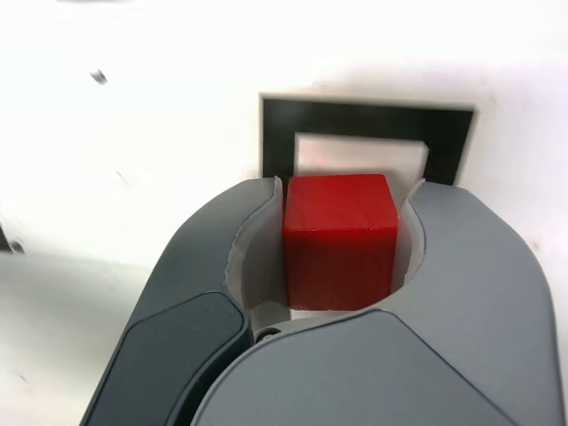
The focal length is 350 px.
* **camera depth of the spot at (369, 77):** 6 inches
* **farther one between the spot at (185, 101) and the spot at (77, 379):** the spot at (77, 379)
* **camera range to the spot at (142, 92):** 7 inches
